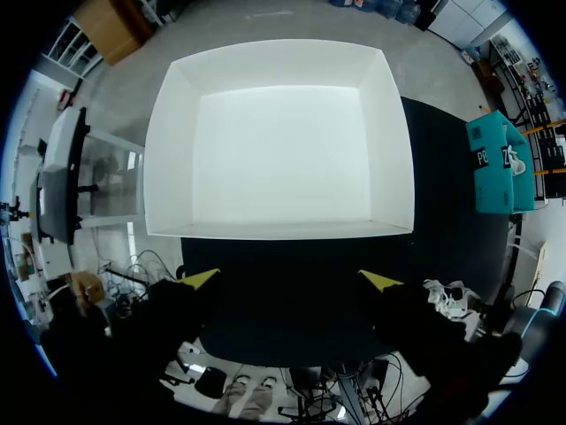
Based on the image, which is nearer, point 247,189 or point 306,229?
point 306,229

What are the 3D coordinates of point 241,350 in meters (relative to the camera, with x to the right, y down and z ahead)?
(-0.115, 0.363, 0.366)

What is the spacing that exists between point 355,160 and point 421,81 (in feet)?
5.637

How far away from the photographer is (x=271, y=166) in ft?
1.144

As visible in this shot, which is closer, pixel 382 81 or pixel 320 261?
pixel 382 81

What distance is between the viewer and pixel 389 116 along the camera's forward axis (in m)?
0.241

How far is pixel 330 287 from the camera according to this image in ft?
1.169

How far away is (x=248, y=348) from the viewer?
14.37 inches

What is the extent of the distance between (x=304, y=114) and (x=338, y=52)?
0.150 meters

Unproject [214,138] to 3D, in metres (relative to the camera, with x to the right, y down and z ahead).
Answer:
(-0.151, -0.146, 0.348)

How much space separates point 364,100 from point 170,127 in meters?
0.384

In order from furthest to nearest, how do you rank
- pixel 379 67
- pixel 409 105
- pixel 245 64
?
pixel 409 105 → pixel 245 64 → pixel 379 67

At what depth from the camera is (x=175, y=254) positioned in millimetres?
1166

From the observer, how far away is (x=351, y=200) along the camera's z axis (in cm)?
34.9

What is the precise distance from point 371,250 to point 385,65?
35.4cm

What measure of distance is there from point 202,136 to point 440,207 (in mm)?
586

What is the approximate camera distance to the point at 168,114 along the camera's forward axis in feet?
0.810

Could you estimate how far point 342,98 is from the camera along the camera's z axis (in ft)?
1.120

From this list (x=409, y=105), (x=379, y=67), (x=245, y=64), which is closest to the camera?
(x=379, y=67)

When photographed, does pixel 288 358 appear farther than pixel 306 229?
Yes

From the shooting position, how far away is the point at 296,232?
9.68 inches

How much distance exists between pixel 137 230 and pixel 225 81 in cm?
147.5

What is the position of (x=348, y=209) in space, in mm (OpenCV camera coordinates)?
(121, 2, 350)
